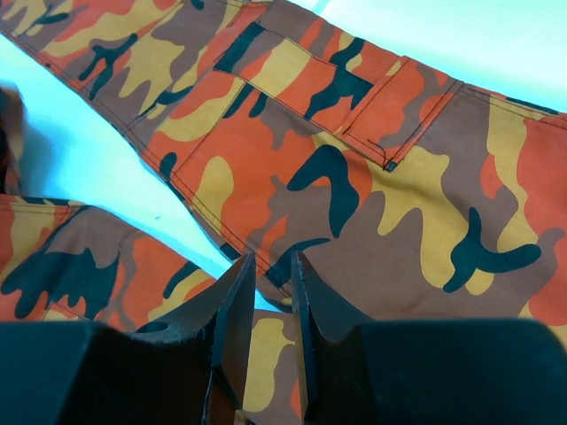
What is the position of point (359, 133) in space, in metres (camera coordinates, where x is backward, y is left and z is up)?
(-0.308, -0.065, 0.072)

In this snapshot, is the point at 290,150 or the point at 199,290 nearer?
the point at 199,290

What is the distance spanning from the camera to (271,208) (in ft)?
0.987

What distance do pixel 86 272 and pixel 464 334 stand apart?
33.0 cm

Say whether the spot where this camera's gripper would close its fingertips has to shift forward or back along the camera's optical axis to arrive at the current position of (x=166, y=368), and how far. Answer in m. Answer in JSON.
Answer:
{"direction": "back", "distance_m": 0.098}

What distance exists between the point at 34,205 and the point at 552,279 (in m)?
0.454

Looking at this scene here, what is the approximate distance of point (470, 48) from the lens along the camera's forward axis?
13.29 inches

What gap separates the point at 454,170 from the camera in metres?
0.282

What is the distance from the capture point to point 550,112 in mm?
295

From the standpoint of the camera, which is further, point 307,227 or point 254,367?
point 307,227

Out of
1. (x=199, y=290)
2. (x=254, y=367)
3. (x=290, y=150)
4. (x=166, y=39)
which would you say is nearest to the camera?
(x=254, y=367)

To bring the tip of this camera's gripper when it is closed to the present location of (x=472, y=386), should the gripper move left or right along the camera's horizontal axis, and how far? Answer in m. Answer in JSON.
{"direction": "right", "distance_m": 0.021}

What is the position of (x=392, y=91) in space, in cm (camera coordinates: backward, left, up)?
(-31.9, -9.8, 11.3)

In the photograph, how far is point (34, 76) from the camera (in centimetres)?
42.8

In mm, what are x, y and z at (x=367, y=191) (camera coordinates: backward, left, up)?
(-294, -69, 20)

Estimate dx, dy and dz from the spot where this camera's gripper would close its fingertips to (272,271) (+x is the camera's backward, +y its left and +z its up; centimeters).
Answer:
(-12.9, 0.5, -2.5)

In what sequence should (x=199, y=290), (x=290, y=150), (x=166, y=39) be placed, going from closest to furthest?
(x=199, y=290), (x=290, y=150), (x=166, y=39)

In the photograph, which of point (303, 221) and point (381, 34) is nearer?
point (303, 221)

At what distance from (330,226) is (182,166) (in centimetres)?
15.3

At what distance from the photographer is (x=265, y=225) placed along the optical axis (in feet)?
0.967

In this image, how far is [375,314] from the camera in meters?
0.260

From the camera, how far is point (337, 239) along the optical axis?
28.3 centimetres

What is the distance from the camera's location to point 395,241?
0.909 ft

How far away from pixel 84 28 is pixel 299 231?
40.1 cm

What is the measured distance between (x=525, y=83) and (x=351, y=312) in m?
0.337

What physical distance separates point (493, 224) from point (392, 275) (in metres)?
0.086

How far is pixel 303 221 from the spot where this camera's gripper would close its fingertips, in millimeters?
145
